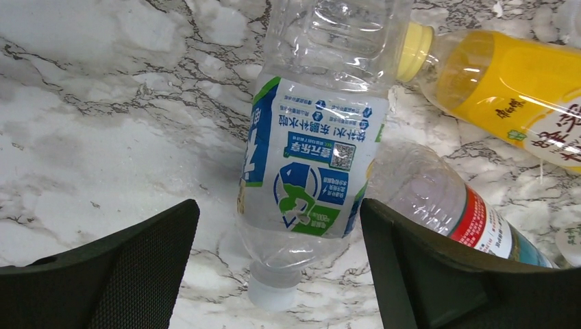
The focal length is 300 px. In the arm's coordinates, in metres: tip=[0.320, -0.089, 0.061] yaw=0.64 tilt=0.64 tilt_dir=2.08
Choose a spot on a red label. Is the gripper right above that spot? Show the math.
Red label: at (466, 234)
Spot straight below the gripper: (278, 205)
Gap right in the picture: about 0.098 m
Gap up in the picture: about -0.017 m
Picture right, in the arm's axes = (cos(yaw), sin(yaw)) = (cos(0.64), sin(0.64)) = (0.802, 0.597)
Picture up, in the arm's axes = (-sin(yaw), cos(yaw)) = (-0.597, 0.802)
Move = gap right * picture right + gap up * picture up = 0.098 * (0.802, 0.597) + (-0.017) * (-0.597, 0.802) = (0.089, 0.045) m
New position = tip + move = (0.320, -0.089) + (0.089, 0.045) = (0.409, -0.044) m
Distance to move = sqrt(0.089^2 + 0.045^2) = 0.100 m
Lined up (within 0.02 m)? 0.100 >= 0.02, so no
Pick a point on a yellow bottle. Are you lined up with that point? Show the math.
Yellow bottle: at (497, 79)
Spot straight below the gripper: (278, 205)
Gap right in the picture: about 0.112 m
Gap up in the picture: about 0.062 m
Picture right, in the arm's axes = (cos(yaw), sin(yaw)) = (cos(0.64), sin(0.64)) = (0.802, 0.597)
Picture up, in the arm's axes = (-sin(yaw), cos(yaw)) = (-0.597, 0.802)
Move = gap right * picture right + gap up * picture up = 0.112 * (0.802, 0.597) + 0.062 * (-0.597, 0.802) = (0.053, 0.117) m
New position = tip + move = (0.320, -0.089) + (0.053, 0.117) = (0.373, 0.028) m
Distance to move = sqrt(0.053^2 + 0.117^2) = 0.128 m
Lined up (within 0.02 m)? 0.128 >= 0.02, so no
